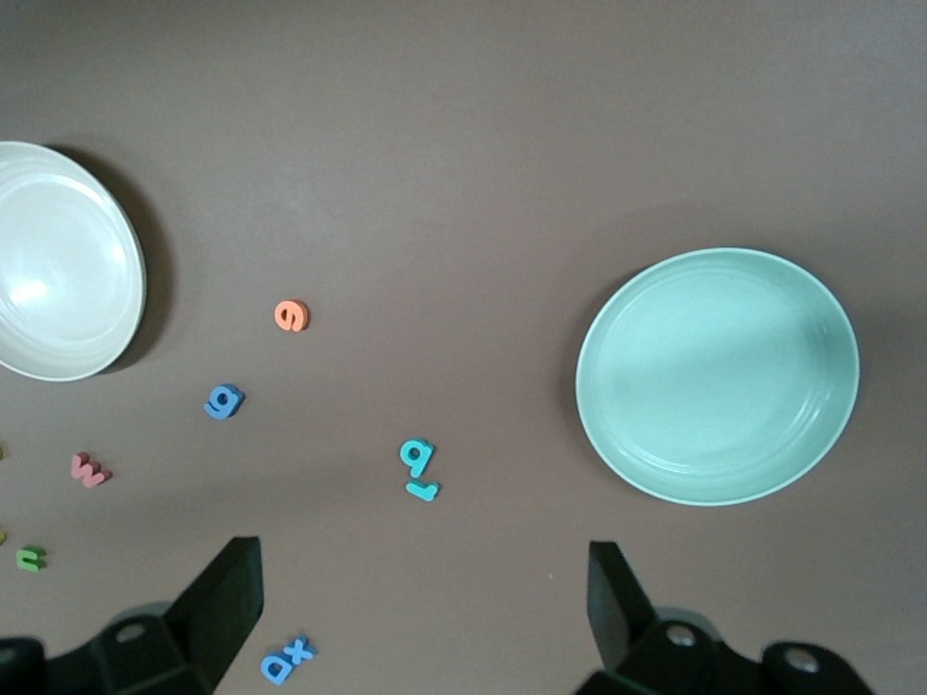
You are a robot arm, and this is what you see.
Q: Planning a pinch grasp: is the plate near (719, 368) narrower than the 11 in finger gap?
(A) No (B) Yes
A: B
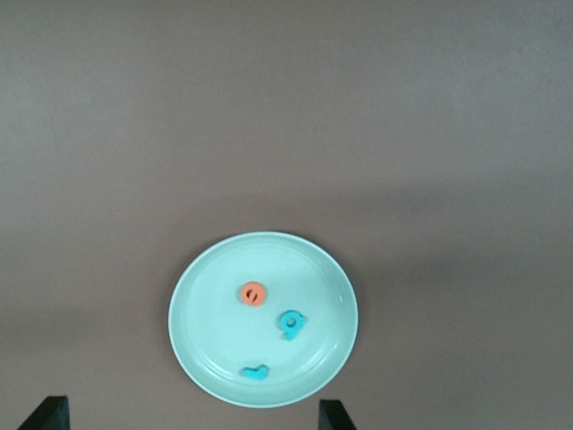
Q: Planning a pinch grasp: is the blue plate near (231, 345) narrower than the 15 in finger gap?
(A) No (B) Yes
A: B
